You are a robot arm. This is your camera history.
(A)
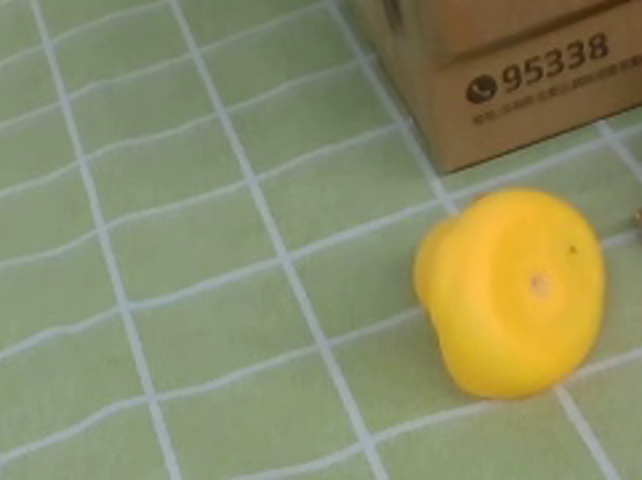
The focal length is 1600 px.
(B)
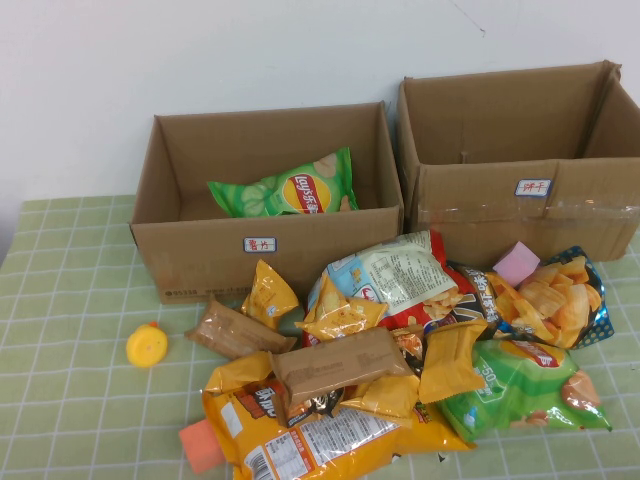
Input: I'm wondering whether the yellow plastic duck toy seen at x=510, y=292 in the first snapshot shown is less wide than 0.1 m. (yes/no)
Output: yes
